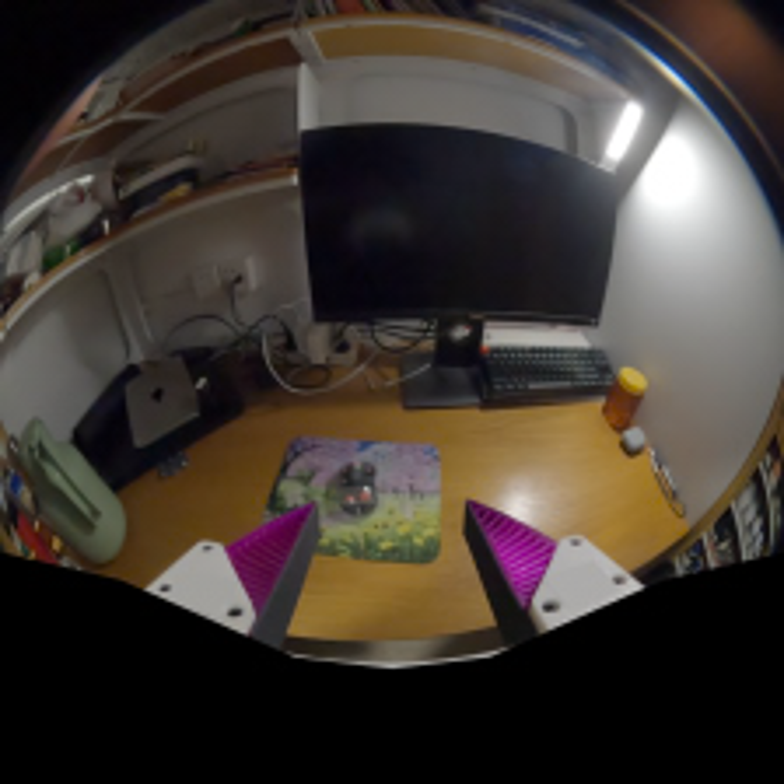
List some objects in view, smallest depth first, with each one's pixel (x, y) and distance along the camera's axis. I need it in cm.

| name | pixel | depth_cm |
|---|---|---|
| black computer monitor | [460, 229] | 41.5 |
| colorful floral mouse pad | [372, 498] | 42.2 |
| black computer mouse | [355, 484] | 42.5 |
| small white round object | [635, 439] | 47.3 |
| orange pill bottle | [628, 390] | 48.9 |
| black computer keyboard | [509, 376] | 59.0 |
| white wall socket | [236, 267] | 63.4 |
| white wall socket | [204, 281] | 64.1 |

